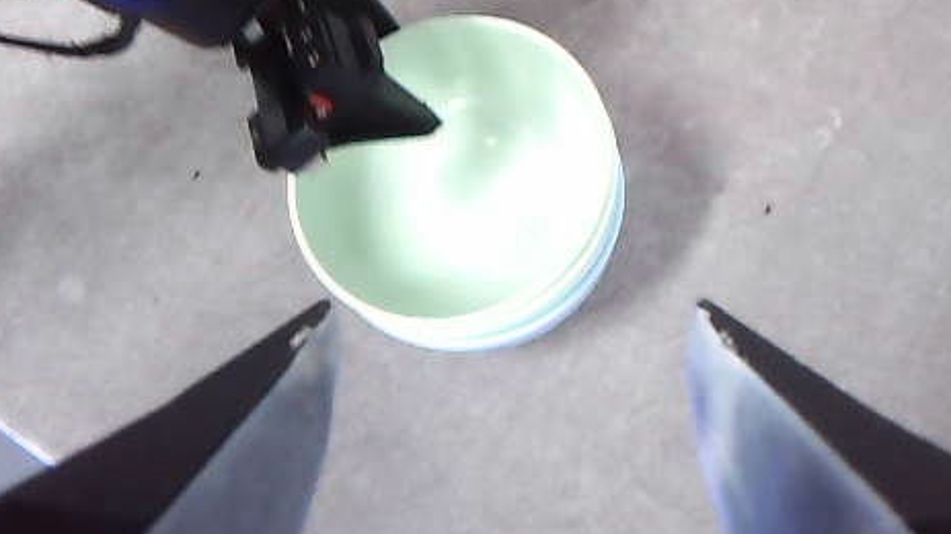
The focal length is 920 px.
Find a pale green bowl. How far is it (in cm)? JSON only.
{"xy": [454, 226], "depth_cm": 42.4}
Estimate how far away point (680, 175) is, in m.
0.443
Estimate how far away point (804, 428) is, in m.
0.093
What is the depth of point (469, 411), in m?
0.412
